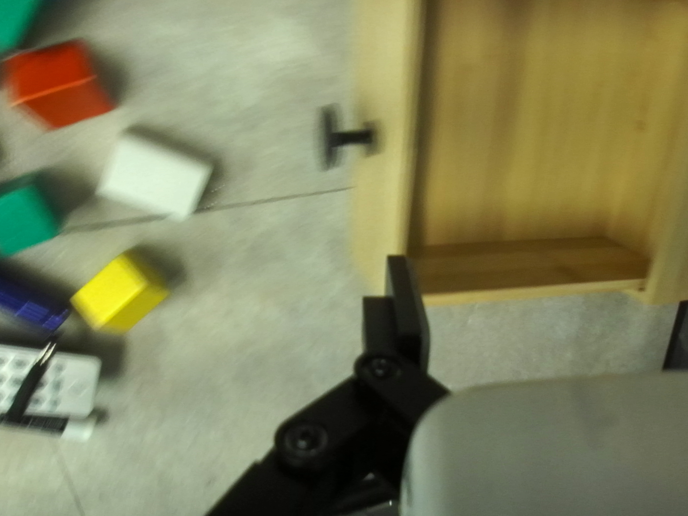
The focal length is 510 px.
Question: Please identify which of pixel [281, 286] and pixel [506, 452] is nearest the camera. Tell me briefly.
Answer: Going with pixel [506, 452].

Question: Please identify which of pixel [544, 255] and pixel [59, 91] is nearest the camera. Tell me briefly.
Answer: Going with pixel [59, 91].

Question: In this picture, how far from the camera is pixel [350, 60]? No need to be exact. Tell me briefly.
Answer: Looks like 339 millimetres.

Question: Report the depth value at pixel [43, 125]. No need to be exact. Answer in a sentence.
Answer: The depth is 302 millimetres.

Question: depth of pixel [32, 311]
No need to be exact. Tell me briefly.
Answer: Maybe 321 millimetres.

